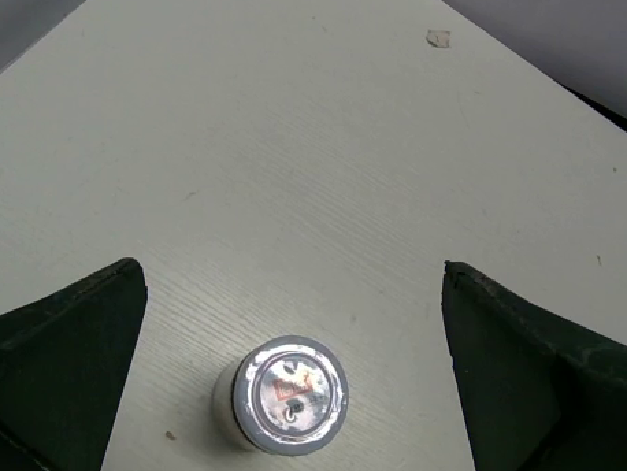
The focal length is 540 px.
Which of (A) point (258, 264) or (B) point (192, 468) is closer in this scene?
(B) point (192, 468)

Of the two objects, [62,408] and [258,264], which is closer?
[62,408]

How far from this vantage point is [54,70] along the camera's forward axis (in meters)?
0.402

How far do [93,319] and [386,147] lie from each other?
15.23 inches

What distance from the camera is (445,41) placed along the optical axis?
0.539 metres

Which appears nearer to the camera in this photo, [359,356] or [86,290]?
[86,290]

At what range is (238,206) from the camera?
0.413 metres

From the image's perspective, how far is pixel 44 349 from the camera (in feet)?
0.312

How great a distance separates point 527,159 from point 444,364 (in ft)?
0.744

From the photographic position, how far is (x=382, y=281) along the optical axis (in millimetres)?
430

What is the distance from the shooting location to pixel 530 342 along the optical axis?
0.089 metres

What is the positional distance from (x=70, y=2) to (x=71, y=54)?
0.264ft

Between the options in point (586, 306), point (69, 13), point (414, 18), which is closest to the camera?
point (69, 13)

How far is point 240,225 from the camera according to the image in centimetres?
40.8

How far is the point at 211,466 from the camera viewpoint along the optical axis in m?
0.349

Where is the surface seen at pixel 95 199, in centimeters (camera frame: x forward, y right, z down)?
(38.1, -15.6, -2.6)

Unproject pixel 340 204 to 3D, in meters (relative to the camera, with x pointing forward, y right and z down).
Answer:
(0.440, 0.022, -0.025)

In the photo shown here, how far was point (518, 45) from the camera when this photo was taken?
581 mm

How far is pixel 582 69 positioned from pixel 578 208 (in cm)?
17.0

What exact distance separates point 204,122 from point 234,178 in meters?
0.053

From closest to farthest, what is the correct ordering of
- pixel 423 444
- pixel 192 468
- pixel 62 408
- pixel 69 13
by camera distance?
pixel 62 408 < pixel 192 468 < pixel 423 444 < pixel 69 13

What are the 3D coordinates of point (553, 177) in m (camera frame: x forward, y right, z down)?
(0.523, 0.235, -0.057)

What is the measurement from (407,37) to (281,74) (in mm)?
146
